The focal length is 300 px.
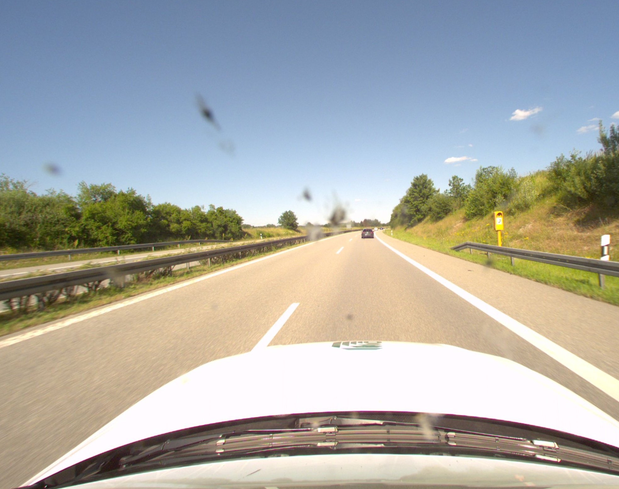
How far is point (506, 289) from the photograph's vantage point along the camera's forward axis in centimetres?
672

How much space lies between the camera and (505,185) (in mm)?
25245

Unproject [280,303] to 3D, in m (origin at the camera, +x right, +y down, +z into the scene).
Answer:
(-0.53, 1.17, 6.42)

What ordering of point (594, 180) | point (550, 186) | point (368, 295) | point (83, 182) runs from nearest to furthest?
point (368, 295) → point (594, 180) → point (550, 186) → point (83, 182)

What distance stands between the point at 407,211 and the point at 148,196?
1809 inches

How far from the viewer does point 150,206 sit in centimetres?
3935

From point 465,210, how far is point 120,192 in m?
35.5

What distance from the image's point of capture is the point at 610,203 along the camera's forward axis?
40.2 ft

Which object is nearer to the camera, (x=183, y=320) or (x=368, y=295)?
(x=183, y=320)

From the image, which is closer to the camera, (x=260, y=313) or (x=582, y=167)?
(x=260, y=313)

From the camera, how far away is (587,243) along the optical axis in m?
11.4

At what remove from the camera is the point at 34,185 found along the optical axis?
27982 millimetres

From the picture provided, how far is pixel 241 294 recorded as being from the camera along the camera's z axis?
7.65 metres

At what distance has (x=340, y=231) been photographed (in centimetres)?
7187

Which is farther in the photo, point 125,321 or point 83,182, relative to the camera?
point 83,182

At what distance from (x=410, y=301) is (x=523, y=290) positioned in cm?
298

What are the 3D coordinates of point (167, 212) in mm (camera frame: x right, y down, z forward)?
(-17872, -4259, 42389)

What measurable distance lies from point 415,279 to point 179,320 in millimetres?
5931

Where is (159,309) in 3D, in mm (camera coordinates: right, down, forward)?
(-2893, 1242, 6607)

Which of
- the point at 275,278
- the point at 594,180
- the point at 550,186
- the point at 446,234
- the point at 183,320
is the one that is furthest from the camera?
the point at 446,234

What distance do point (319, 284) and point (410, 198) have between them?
186 ft

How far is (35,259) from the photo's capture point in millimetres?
24018

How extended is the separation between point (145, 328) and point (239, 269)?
708 centimetres
